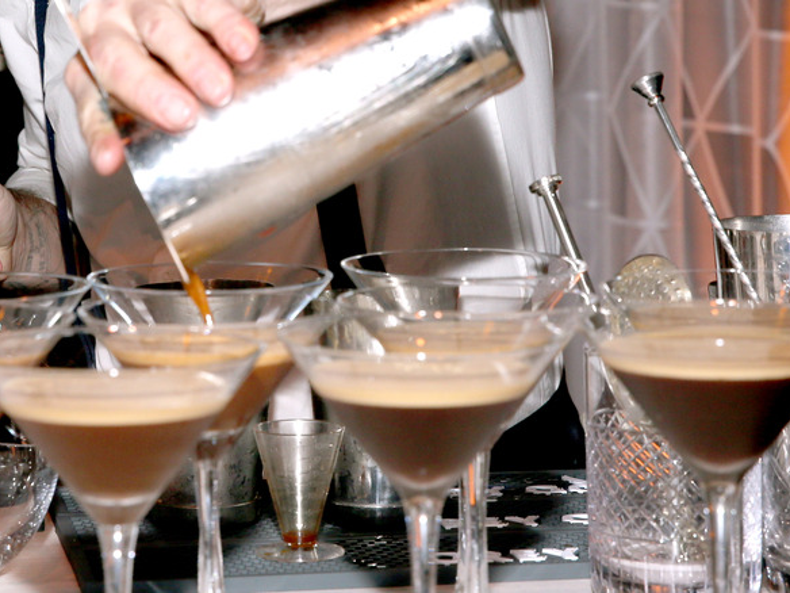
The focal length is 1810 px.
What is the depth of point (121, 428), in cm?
103.4
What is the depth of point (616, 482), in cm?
122.3
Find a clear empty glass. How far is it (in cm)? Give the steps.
Location: (299, 485)
Opposite edges: (296, 420), (300, 562)
Size in the image = √((300 − 296)² + (562 − 420)²) = 142 px
Physical size ≈ 10.0 cm
Depth = focal length × physical size ÷ size in the image = 1810 × 10.0 ÷ 142 = 127.5 cm
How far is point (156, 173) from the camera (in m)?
1.132
